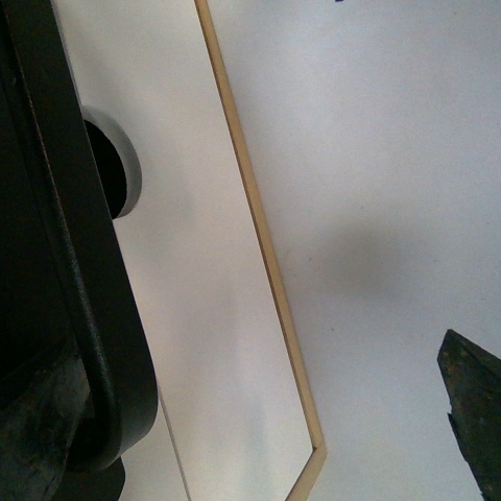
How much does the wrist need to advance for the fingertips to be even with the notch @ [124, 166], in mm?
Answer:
In the pointing direction, the distance still to close between the jaws and the notch @ [124, 166] is 75 millimeters.
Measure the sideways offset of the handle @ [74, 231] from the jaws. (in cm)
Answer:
The sideways correction needed to align the end effector with the handle @ [74, 231] is 4.2 centimeters left.
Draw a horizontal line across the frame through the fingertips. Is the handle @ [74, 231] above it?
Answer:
Yes.
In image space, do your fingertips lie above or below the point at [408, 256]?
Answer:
In the photo, the fingertips are below the point at [408, 256].
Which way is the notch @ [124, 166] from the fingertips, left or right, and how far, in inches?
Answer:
The side-to-side move that centers the gripper on the notch @ [124, 166] is 1.9 inches left.
